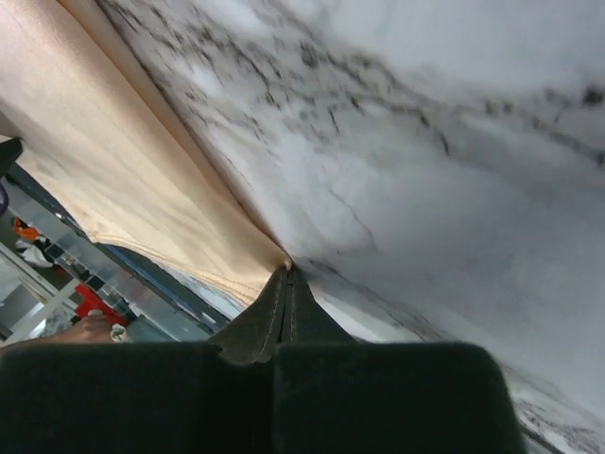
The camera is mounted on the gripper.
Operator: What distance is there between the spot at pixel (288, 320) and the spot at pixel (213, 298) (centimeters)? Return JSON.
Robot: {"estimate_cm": 20.4}
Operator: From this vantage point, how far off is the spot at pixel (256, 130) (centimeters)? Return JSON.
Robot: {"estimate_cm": 9.5}
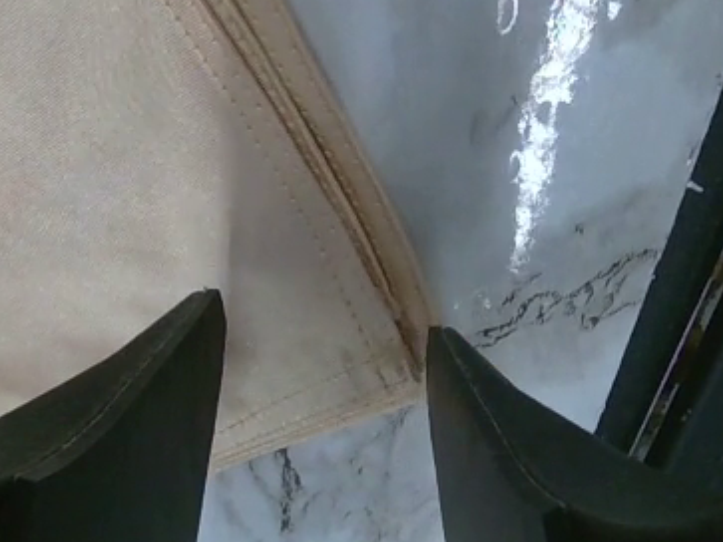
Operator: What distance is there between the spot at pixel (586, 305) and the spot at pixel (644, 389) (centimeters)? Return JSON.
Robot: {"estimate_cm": 2.8}
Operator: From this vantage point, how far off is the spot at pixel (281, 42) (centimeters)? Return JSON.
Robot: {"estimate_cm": 13.9}
